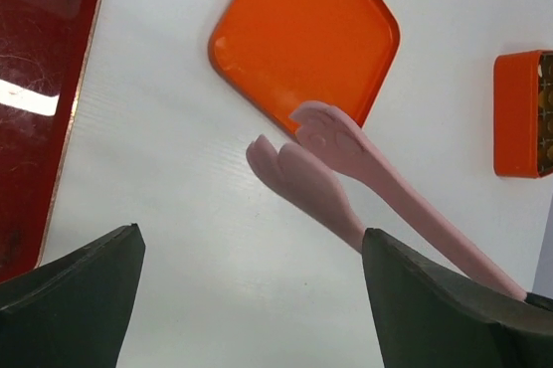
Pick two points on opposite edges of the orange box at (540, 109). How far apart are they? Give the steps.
True size ≈ 18.2 cm
Edge pixels: (540, 50), (540, 176)
Apparent size = 176 − 50 = 126 px
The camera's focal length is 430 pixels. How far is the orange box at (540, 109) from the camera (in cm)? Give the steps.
Distance from the camera = focal length × true size ÷ apparent size = 430 × 18.2 ÷ 126 = 62.1 cm
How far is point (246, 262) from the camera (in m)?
0.39
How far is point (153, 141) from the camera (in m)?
0.33
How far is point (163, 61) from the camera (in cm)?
33.2
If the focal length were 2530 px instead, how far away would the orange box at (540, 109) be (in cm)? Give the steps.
Distance from the camera = focal length × true size ÷ apparent size = 2530 × 18.2 ÷ 126 = 365.4 cm
